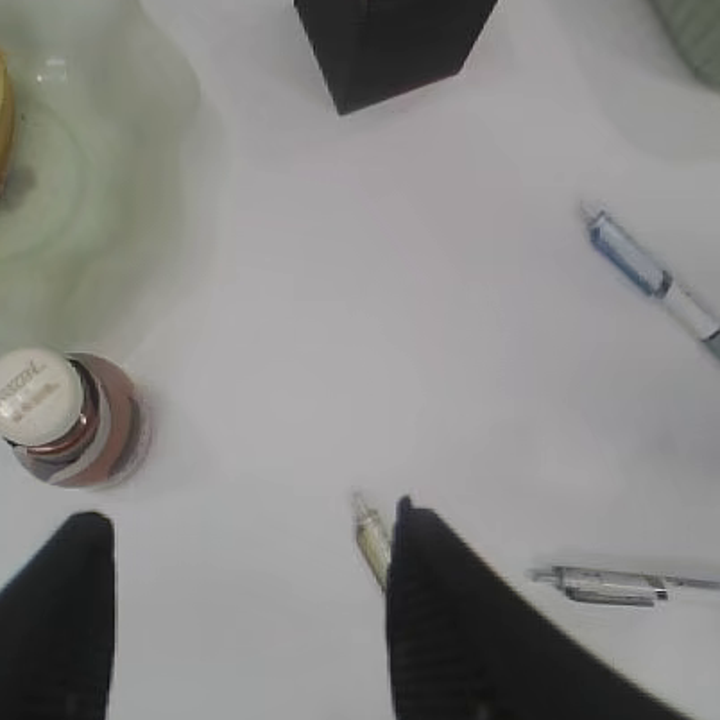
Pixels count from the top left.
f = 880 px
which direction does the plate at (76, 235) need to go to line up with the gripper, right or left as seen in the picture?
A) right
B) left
A)
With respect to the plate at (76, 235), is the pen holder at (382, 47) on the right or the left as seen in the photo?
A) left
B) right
B)
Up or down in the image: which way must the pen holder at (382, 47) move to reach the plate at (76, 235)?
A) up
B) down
B)
